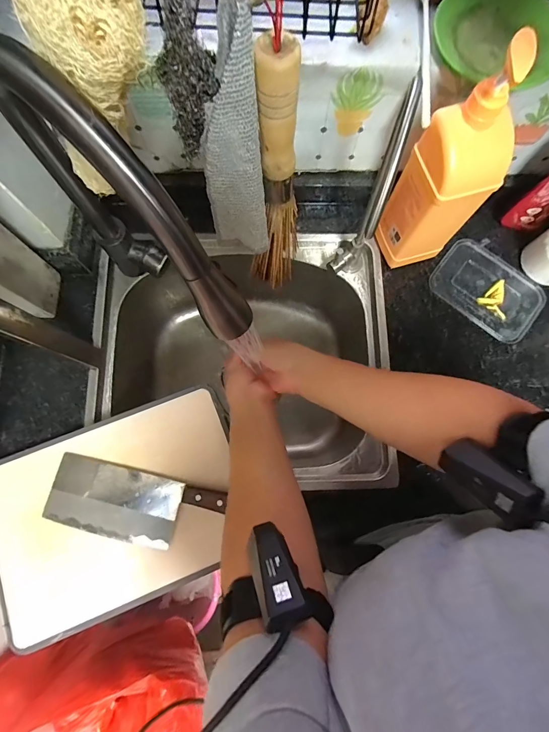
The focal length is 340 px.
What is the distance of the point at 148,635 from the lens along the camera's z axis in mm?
598

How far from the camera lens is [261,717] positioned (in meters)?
0.188

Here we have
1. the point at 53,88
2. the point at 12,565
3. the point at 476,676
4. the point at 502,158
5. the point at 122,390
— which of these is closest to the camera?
the point at 476,676

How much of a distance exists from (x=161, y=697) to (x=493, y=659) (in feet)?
1.568

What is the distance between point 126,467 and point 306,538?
26.5cm

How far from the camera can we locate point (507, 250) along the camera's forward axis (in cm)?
61.3

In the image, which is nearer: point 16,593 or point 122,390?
point 16,593

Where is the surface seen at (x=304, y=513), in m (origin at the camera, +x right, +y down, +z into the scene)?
(0.031, 0.154, 0.360)

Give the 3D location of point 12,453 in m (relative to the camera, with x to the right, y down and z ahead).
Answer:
(-0.364, 0.122, 0.480)

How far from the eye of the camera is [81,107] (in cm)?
20.5

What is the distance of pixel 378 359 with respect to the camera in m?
0.537

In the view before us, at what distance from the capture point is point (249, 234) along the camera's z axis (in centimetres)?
33.5

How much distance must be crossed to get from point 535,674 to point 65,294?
647mm

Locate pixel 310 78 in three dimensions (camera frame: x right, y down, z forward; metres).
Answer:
(0.042, -0.336, 0.403)

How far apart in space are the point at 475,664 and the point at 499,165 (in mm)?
471

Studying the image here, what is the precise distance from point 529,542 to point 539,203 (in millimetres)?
540

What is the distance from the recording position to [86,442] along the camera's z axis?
48.4 centimetres

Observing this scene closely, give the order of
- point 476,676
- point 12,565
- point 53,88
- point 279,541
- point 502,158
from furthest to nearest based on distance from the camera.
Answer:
point 12,565 → point 502,158 → point 279,541 → point 53,88 → point 476,676

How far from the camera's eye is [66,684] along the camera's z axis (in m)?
0.518

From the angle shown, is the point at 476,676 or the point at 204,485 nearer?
the point at 476,676

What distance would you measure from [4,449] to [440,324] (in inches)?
26.53

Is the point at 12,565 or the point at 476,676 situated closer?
the point at 476,676

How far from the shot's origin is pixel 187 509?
0.448 metres
